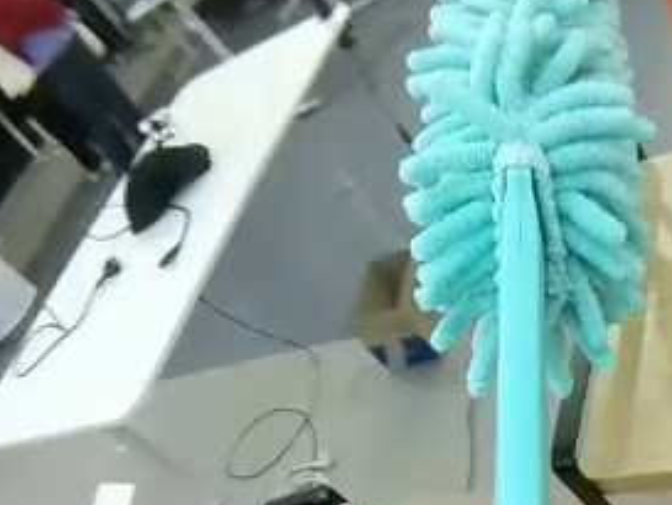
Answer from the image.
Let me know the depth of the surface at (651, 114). Somewhere near 2.51 m.
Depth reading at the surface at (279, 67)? About 2.03 m.
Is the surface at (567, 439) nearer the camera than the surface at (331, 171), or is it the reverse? Pretty sure it's the surface at (567, 439).
